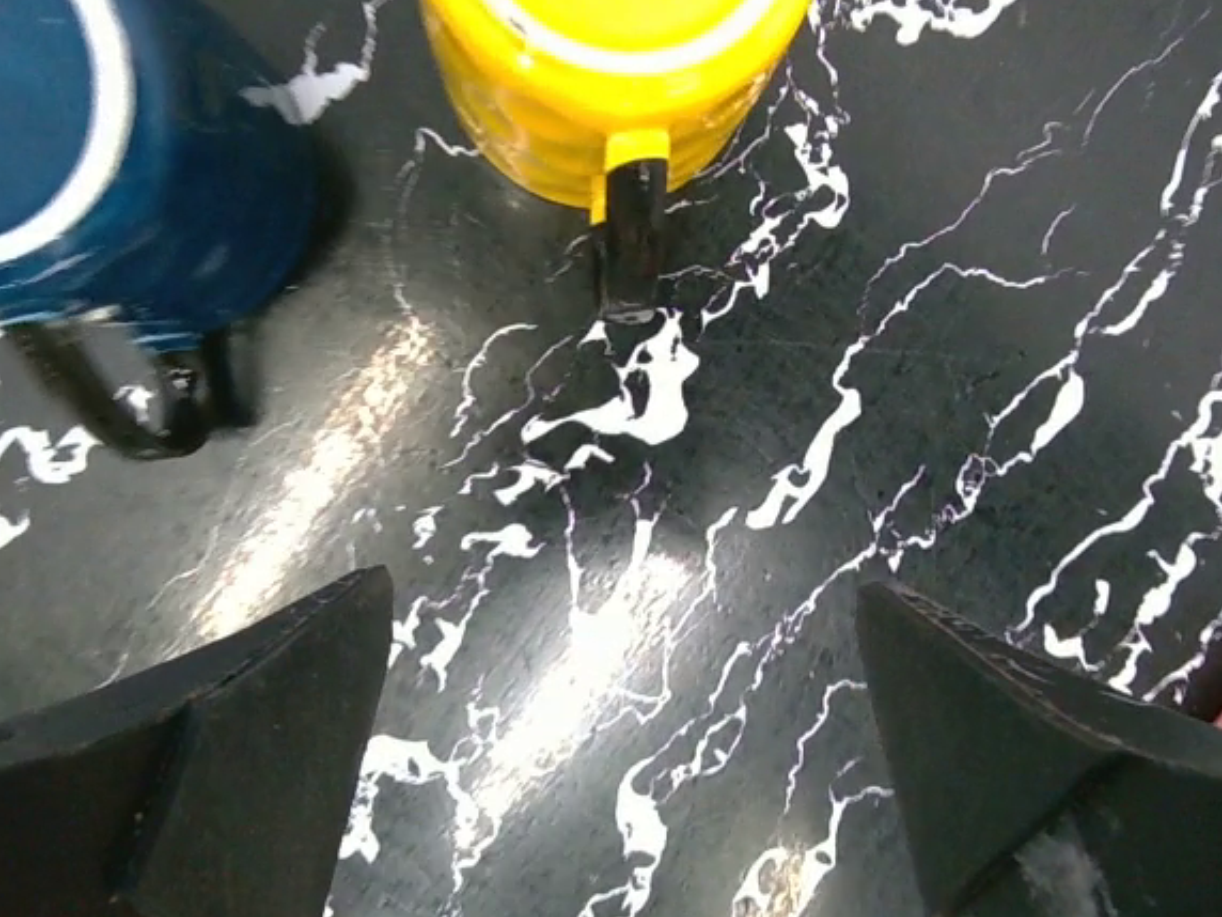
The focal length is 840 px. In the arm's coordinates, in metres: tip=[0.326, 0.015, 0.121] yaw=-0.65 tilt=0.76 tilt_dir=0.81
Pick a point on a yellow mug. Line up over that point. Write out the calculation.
Yellow mug: pixel (601, 56)
Going straight down, the gripper lands at: (590, 515)
Gap right in the image ≈ -0.004 m
Gap up in the image ≈ 0.098 m
Image right, in the arm's axes = (cos(yaw), sin(yaw)) = (cos(-0.65), sin(-0.65)) = (0.796, -0.605)
Image up, in the arm's axes = (-sin(yaw), cos(yaw)) = (0.605, 0.796)
Move = gap right · image right + gap up · image up = -0.004 · (0.796, -0.605) + 0.098 · (0.605, 0.796) = (0.056, 0.080) m
Target = tip + move = (0.326, 0.015) + (0.056, 0.080) = (0.382, 0.095) m
Length of the move = √(0.056² + 0.080²) = 0.098 m
Lined up to begin with (within 0.02 m)? 0.098 ≥ 0.02, so no
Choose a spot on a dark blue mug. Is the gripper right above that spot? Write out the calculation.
Dark blue mug: pixel (99, 144)
Going straight down, the gripper lands at: (590, 515)
Gap right in the image ≈ -0.095 m
Gap up in the image ≈ 0.080 m
Image right, in the arm's axes = (cos(yaw), sin(yaw)) = (cos(-0.65), sin(-0.65)) = (0.796, -0.605)
Image up, in the arm's axes = (-sin(yaw), cos(yaw)) = (0.605, 0.796)
Move = gap right · image right + gap up · image up = -0.095 · (0.796, -0.605) + 0.080 · (0.605, 0.796) = (-0.027, 0.121) m
Target = tip + move = (0.326, 0.015) + (-0.027, 0.121) = (0.299, 0.136) m
Length of the move = √((-0.027)² + 0.121²) = 0.124 m
Lined up (within 0.02 m)? 0.124 ≥ 0.02, so no
